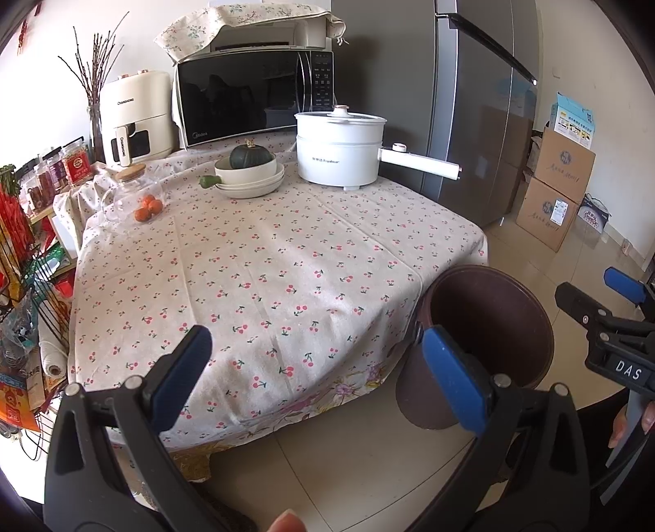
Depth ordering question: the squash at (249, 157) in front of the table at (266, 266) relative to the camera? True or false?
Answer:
false
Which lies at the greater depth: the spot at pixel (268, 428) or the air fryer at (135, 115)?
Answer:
air fryer at (135, 115)
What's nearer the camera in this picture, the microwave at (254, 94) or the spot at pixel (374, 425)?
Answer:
spot at pixel (374, 425)
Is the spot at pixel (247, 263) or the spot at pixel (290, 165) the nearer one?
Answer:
spot at pixel (247, 263)
